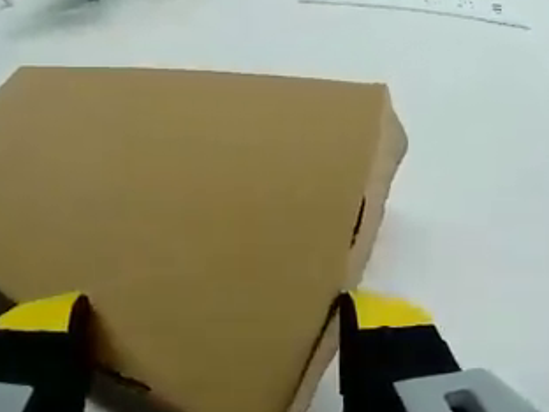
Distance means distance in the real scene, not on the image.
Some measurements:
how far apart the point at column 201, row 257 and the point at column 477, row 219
~18 cm
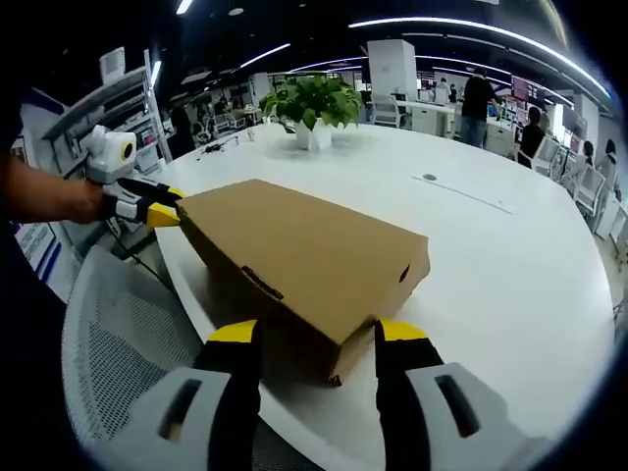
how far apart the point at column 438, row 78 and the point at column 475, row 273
~657 cm
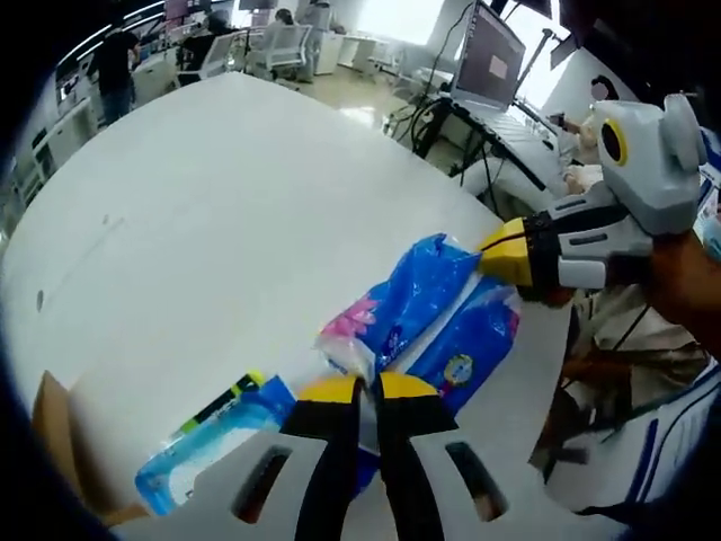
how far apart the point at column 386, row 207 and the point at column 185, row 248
~24 cm
